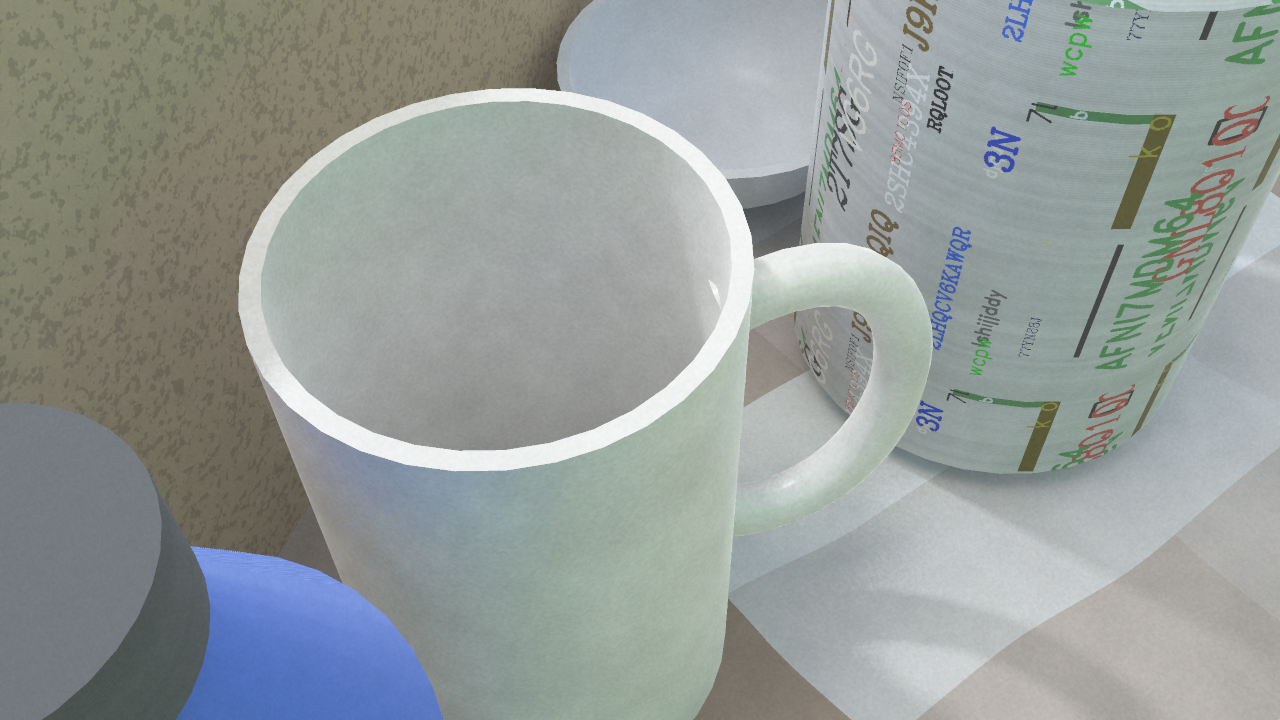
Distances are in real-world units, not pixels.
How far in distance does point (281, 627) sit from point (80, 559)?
0.097 feet

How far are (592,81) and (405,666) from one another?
23.3cm

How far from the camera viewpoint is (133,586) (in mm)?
93

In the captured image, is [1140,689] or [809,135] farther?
[809,135]

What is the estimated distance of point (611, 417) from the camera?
261mm

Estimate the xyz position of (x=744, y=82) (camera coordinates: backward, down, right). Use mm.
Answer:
(-362, -77, 29)

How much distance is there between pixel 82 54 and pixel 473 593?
92 millimetres

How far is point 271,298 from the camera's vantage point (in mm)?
184

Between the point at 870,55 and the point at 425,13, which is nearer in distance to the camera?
the point at 870,55

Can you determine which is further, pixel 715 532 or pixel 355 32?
pixel 355 32

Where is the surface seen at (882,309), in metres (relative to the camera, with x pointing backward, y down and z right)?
(-0.206, -0.008, 0.038)

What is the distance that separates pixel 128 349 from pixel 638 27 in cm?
19.0

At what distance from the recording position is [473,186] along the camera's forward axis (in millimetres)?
213

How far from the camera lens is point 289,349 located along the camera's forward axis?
0.193 m

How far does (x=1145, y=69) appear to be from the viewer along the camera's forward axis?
0.194 metres

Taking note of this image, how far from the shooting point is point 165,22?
19.4 centimetres

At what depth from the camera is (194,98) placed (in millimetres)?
206
